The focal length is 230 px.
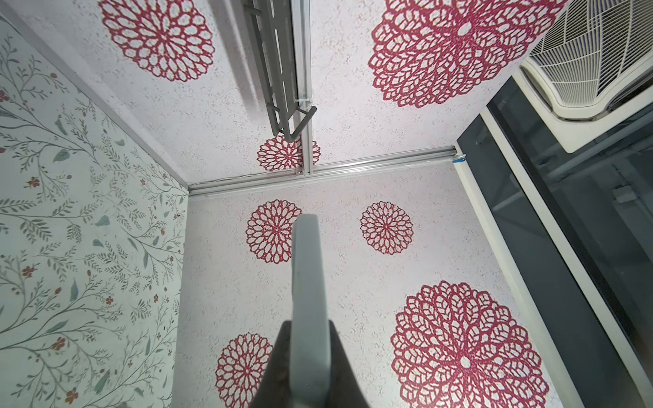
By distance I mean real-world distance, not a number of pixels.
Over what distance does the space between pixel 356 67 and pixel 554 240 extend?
194.6cm

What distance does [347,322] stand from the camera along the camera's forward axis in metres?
0.65

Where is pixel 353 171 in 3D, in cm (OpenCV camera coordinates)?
(16.5, -10.2, 81.4)

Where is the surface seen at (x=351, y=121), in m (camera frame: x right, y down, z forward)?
(0.126, -0.213, 0.646)

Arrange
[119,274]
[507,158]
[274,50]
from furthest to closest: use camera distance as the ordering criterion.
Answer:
[507,158], [119,274], [274,50]

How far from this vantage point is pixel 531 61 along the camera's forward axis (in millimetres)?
1575

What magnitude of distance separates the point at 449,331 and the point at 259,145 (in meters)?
0.73

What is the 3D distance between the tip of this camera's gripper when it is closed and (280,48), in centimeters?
42.0

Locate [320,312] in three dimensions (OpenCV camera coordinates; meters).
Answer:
(0.004, 0.033, 0.073)

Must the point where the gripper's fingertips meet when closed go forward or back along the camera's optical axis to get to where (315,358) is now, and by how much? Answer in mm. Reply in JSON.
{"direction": "back", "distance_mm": 29}

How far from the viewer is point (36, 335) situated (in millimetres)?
299

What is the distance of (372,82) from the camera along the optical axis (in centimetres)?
54.0

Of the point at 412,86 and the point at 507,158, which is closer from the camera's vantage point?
the point at 412,86

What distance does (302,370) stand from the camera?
0.210 feet

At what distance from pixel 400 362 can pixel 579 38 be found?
1.93 meters

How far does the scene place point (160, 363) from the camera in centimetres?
52.3

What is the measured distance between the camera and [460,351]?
610 millimetres

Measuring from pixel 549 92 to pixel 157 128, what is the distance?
7.285ft

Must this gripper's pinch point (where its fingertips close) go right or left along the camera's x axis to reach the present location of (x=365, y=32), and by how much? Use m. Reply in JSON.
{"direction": "right", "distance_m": 0.113}

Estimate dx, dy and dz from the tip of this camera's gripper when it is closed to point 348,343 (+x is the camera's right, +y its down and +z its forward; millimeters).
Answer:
(114, 312, 535)

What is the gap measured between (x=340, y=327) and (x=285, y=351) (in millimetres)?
644

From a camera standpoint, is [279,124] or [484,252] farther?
[484,252]

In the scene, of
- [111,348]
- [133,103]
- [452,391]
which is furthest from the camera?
[452,391]

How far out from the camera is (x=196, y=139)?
2.085 feet

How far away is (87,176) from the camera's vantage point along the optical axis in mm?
404

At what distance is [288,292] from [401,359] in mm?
345

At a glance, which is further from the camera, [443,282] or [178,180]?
[178,180]
